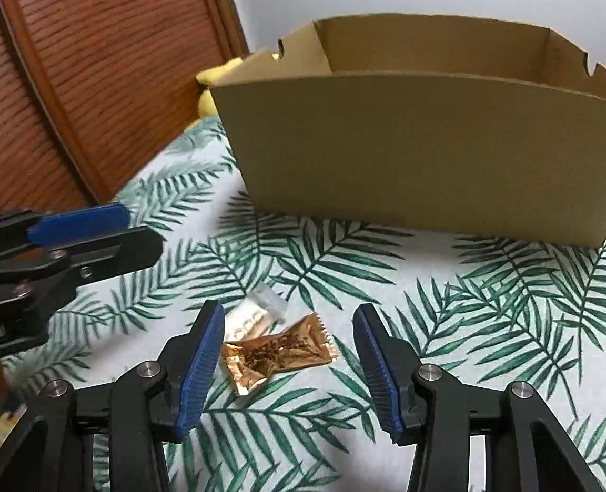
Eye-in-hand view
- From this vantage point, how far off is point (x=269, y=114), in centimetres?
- 20.1 centimetres
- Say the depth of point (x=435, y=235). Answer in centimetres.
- 23.1 centimetres
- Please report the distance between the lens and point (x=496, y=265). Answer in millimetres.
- 198 millimetres
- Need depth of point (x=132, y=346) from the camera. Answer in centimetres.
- 21.1 centimetres
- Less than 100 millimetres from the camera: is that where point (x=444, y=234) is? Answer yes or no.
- no
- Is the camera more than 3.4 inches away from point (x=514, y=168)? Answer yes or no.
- yes
